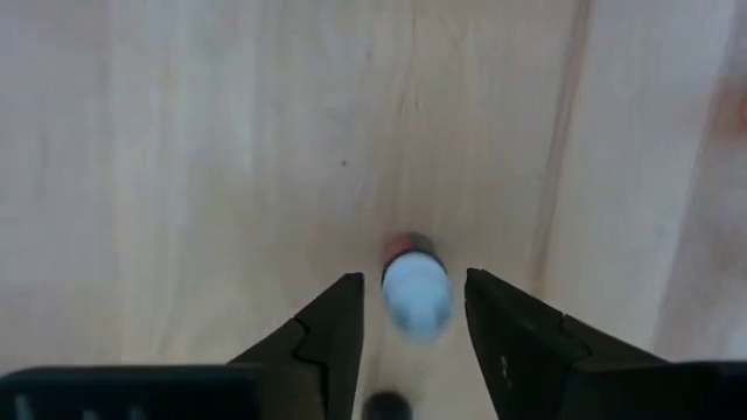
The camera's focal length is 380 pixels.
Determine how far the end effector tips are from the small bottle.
1.2 centimetres.
